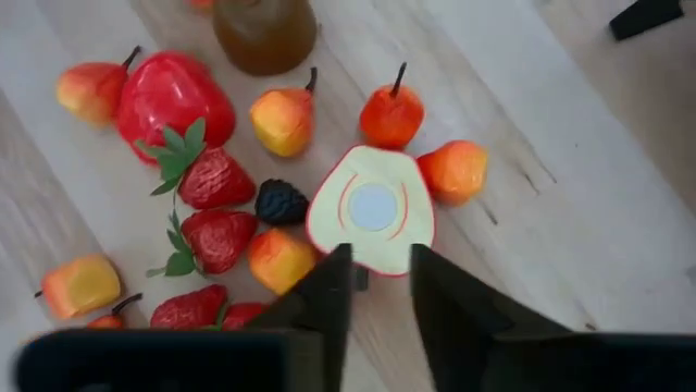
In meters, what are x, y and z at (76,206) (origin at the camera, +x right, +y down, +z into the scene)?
(-0.151, 0.005, 0.193)

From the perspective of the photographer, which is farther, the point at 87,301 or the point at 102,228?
the point at 102,228

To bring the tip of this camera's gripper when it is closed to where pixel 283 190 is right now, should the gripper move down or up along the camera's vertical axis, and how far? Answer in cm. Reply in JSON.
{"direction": "up", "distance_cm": 2.2}

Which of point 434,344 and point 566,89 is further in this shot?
point 566,89

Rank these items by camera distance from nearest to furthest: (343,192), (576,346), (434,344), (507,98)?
(576,346), (434,344), (343,192), (507,98)

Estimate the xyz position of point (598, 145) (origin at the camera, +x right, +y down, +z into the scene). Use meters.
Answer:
(0.126, -0.027, 0.176)

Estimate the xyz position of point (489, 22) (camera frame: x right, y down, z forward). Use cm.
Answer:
(7.3, -9.1, 18.2)

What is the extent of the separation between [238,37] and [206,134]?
0.162ft

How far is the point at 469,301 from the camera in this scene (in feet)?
0.224

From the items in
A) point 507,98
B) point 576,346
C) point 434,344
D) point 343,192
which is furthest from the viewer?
point 507,98

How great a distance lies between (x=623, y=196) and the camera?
0.175 meters

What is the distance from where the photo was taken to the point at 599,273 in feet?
0.571

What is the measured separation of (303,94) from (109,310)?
155 millimetres

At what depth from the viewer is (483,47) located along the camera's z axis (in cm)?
18.2

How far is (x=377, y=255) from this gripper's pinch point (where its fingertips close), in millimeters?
42

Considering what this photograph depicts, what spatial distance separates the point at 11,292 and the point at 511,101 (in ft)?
0.947

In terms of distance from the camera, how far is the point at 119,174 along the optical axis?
0.192 metres

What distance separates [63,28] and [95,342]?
0.784 feet

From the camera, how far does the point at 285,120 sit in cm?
16.2

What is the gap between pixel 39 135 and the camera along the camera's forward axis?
196 millimetres

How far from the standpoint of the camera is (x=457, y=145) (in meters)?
0.157

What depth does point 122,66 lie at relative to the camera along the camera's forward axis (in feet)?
0.610

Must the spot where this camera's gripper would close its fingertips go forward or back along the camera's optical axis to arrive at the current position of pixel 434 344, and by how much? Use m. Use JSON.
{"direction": "back", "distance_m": 0.026}

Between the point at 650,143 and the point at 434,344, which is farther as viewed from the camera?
the point at 650,143

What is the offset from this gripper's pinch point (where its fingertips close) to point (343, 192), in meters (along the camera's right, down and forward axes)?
(-0.013, -0.021, 0.049)

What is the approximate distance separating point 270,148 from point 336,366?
121mm

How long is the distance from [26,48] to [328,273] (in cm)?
23.6
